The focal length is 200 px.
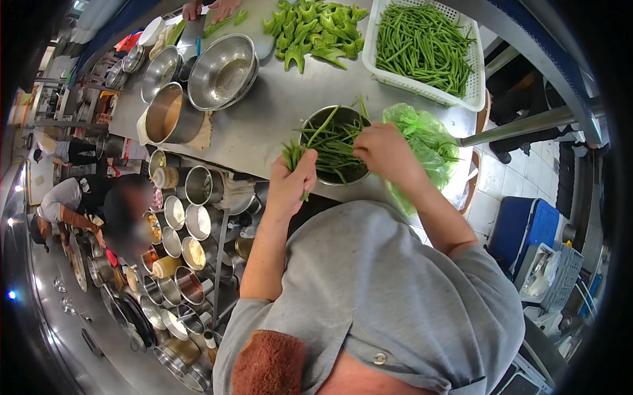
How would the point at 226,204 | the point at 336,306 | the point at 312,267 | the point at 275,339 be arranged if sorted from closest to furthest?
the point at 275,339 → the point at 336,306 → the point at 312,267 → the point at 226,204

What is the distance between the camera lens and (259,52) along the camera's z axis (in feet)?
1.549

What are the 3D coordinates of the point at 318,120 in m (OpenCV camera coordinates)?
(0.025, -0.175, 0.423)

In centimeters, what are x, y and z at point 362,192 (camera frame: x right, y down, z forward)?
(12.7, -1.8, 45.3)

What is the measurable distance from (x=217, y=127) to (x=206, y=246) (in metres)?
0.401

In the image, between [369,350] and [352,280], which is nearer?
[369,350]

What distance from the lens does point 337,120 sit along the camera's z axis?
0.435 meters

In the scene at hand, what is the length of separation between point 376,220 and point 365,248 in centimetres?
8.6

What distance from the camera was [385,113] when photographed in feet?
1.308

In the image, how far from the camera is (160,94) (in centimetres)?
45.5

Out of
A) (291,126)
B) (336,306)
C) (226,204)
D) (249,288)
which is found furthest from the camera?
(226,204)

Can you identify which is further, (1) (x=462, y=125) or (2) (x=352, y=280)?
(1) (x=462, y=125)

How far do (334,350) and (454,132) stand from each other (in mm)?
526

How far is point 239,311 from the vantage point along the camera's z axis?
0.306m

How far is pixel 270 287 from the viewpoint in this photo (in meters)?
0.361

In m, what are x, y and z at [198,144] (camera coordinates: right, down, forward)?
(-0.337, -0.169, 0.543)

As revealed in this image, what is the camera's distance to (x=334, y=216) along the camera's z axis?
36.8cm

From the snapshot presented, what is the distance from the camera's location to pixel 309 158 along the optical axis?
30.0 centimetres

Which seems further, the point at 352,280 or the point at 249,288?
the point at 249,288

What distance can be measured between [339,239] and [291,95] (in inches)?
15.35

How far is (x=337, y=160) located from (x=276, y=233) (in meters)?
0.202

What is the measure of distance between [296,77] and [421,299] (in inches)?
21.69

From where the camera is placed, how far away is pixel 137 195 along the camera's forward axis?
27.00 inches
